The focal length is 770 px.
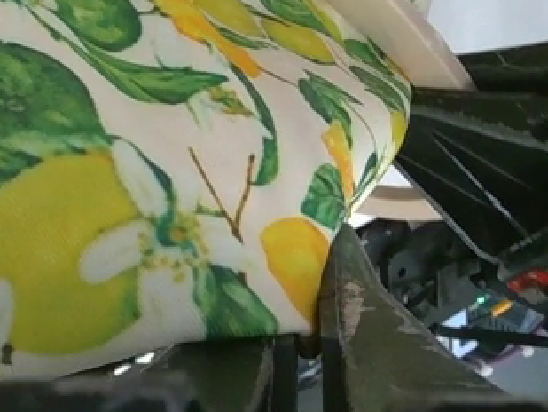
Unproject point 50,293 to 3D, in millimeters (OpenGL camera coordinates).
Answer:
(-26, -10, -94)

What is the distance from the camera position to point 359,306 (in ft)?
0.324

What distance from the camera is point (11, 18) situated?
0.334 ft

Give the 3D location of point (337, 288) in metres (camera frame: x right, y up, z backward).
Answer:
(0.009, -0.011, -0.106)

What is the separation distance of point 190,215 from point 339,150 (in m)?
0.040

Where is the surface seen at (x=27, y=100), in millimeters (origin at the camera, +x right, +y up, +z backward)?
(-30, 13, -95)

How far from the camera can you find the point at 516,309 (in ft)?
1.758

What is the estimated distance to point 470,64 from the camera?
0.231 metres

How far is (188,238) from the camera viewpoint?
0.325 ft

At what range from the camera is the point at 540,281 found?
9.41 inches

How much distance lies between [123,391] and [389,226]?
416 millimetres

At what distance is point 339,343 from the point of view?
0.288 feet

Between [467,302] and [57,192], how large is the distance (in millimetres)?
435

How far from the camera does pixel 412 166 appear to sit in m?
0.252

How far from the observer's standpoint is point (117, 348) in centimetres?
9.6

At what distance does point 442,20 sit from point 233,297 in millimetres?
348
